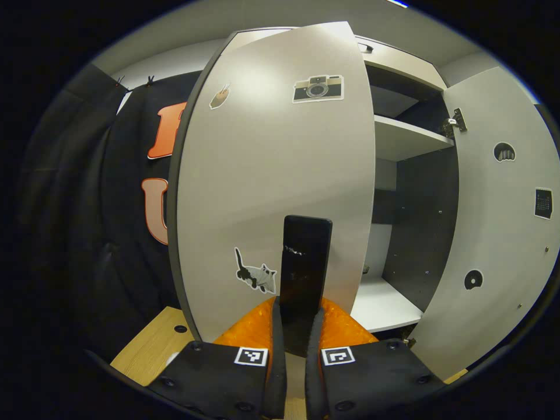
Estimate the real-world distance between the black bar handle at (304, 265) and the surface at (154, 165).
Roughly 38.4 centimeters in a straight line.
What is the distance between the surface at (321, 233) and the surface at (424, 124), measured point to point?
About 23.3 centimeters.
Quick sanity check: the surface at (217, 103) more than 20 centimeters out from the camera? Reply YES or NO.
NO
